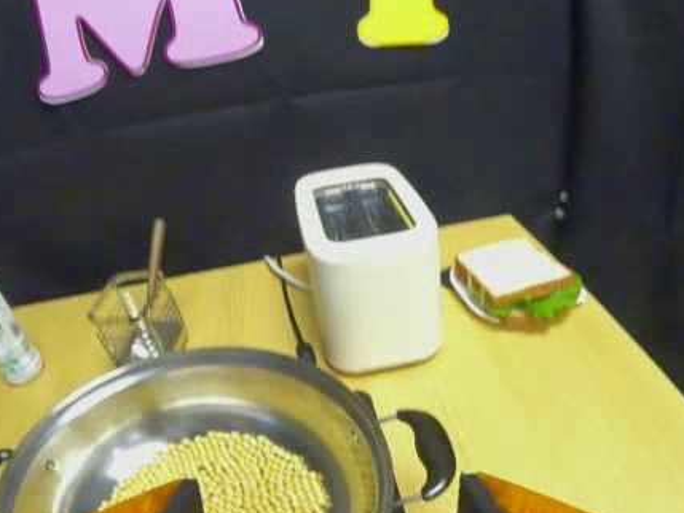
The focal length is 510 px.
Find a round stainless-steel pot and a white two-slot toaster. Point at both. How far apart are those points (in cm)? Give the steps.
Round stainless-steel pot: pixel (193, 445), depth ≈ 38.8 cm
White two-slot toaster: pixel (369, 266), depth ≈ 44.0 cm
Gap in the image plane ≈ 22.2 cm
Depth gap = 44.0 - 38.8 = 5.2 cm
Total distance = √(gap in the image plane² + depth gap²) = √(22.2² + 5.2²) = 22.8 cm
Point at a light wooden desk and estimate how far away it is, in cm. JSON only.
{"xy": [576, 429], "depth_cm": 38.7}
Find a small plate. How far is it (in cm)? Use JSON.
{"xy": [471, 305], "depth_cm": 55.7}
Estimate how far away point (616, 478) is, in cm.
33.1
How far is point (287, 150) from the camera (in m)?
0.82
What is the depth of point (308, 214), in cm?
51.7
